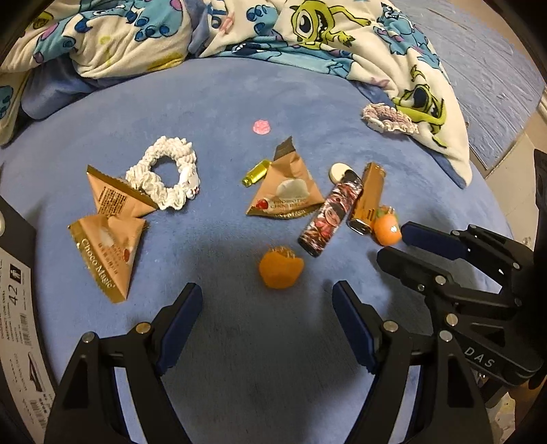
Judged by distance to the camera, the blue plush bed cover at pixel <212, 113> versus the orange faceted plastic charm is farther.
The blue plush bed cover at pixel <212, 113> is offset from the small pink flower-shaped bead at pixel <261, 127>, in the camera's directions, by 5.5 centimetres to the left, 2.5 centimetres up and 0.6 centimetres forward.
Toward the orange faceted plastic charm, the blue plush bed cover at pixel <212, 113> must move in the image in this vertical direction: down.
